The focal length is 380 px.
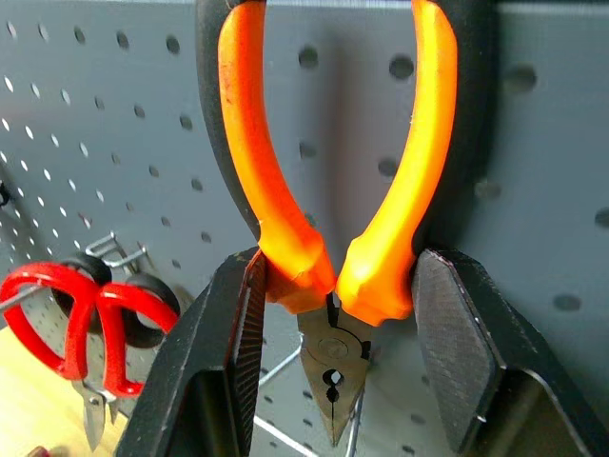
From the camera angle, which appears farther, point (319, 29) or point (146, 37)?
point (146, 37)

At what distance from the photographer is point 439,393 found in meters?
0.08

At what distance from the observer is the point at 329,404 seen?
5.13 inches

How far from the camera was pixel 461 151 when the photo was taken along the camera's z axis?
0.242ft

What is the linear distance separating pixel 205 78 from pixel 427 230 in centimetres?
5.7

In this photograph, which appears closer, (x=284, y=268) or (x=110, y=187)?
(x=284, y=268)

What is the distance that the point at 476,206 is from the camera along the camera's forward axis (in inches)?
3.83

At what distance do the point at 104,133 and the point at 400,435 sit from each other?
0.598 ft

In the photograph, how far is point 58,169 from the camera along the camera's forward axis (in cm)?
19.6

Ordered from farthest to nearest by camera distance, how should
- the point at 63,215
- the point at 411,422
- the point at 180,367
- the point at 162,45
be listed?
the point at 63,215 > the point at 411,422 > the point at 162,45 > the point at 180,367

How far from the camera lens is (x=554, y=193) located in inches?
3.46

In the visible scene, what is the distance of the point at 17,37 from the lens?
16.0 cm

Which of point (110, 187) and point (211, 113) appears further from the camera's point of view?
point (110, 187)

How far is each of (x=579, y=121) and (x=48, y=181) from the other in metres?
0.24

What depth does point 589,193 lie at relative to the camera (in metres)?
0.08

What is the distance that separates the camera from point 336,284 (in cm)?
9.8

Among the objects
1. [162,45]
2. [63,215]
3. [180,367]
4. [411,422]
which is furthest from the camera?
[63,215]

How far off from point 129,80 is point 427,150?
115 millimetres

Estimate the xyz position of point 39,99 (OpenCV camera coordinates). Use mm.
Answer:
(-121, -60, 173)

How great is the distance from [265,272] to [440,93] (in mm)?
54

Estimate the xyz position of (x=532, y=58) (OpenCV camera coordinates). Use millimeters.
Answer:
(48, -35, 76)

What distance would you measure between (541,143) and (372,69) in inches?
1.68

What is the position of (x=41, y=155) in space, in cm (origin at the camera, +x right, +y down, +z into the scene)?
(-13.8, -3.8, 19.8)
